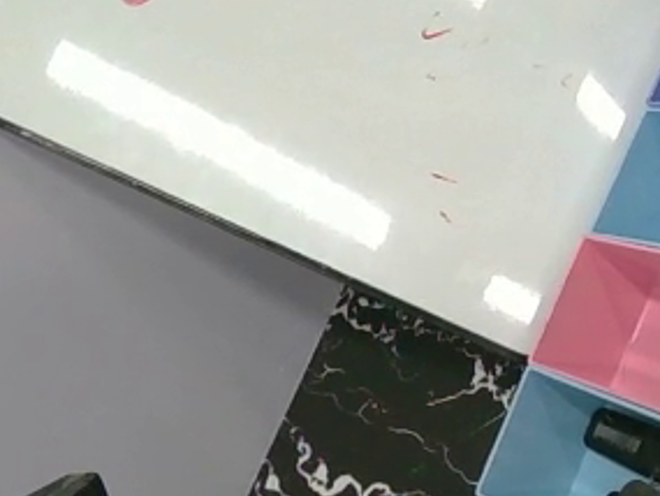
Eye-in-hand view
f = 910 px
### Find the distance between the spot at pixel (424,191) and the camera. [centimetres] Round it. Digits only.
54

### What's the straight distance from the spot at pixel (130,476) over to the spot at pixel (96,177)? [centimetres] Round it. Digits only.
23

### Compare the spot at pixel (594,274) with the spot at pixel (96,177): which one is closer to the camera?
spot at pixel (594,274)

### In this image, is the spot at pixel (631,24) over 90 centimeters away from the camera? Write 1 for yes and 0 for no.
0

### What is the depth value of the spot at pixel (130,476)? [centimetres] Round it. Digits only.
69

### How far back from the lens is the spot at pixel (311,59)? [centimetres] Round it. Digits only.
57

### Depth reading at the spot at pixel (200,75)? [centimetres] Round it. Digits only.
57

